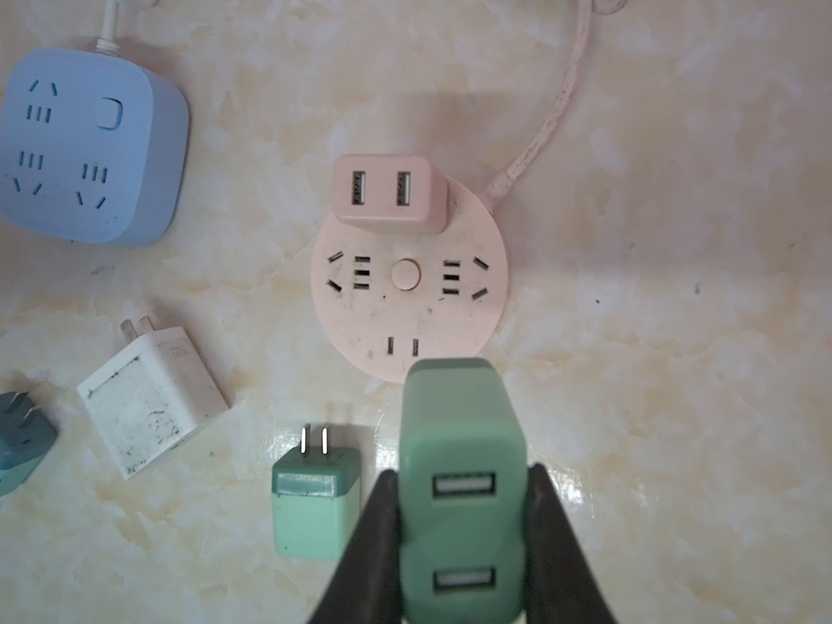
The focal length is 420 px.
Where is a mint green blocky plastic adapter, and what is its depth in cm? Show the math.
Position in the image: (464, 457)
Opposite edges: (398, 493), (525, 493)
Size in pixels = 525 - 398 = 127 px
Physical size: about 2.3 cm
Depth = focal length * physical size / size in pixels = 420 * 2.3 / 127 = 7.6 cm
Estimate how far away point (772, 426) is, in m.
0.212
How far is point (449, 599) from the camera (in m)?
0.070
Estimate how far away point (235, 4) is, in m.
0.255
